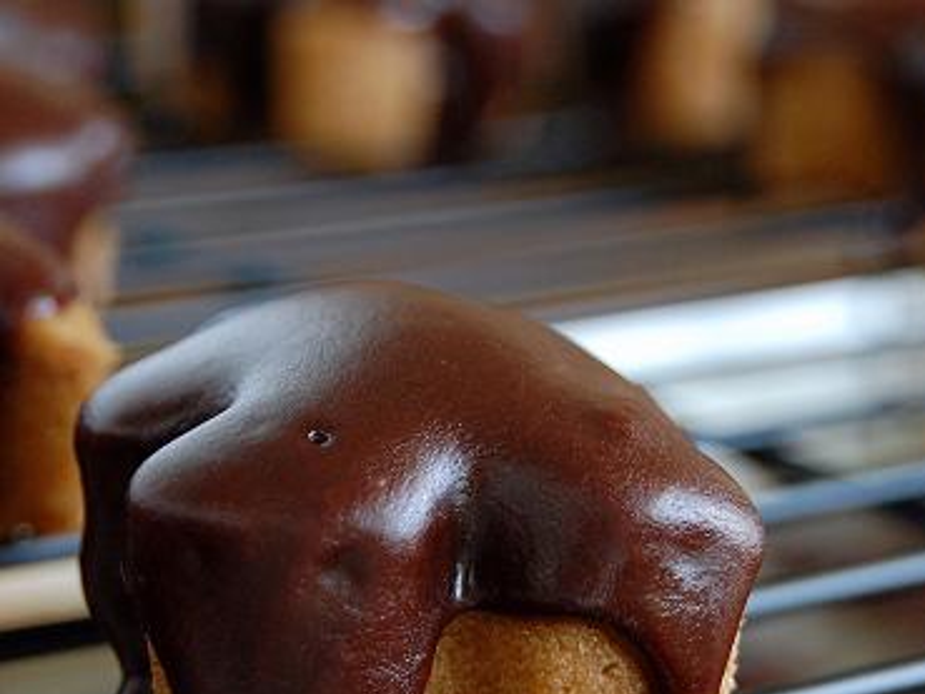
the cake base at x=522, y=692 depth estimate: 20.5 cm.
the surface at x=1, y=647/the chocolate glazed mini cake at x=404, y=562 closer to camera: The chocolate glazed mini cake at x=404, y=562.
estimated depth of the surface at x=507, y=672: 20.5 cm.
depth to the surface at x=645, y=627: 19.9 cm.
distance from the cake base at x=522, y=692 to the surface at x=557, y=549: 1.1 cm.
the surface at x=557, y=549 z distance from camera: 19.8 cm.
